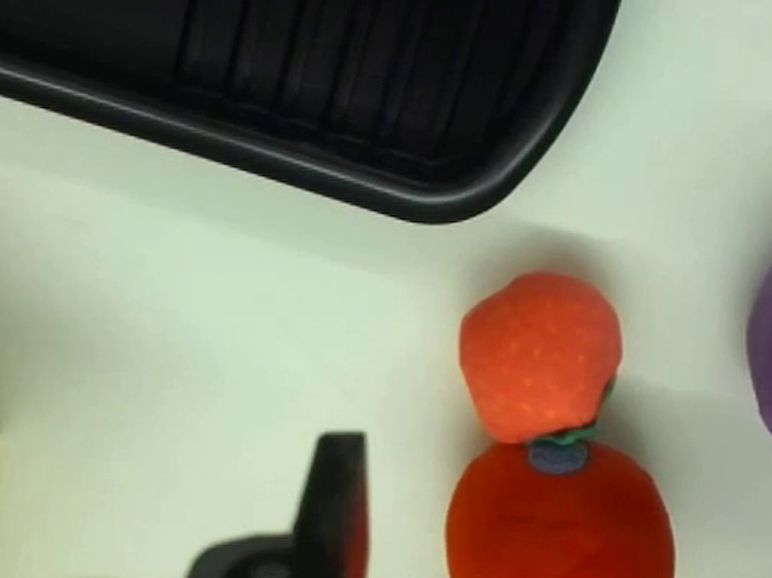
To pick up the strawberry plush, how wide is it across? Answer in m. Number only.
0.055
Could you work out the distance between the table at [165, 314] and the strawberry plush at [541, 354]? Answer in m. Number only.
0.144
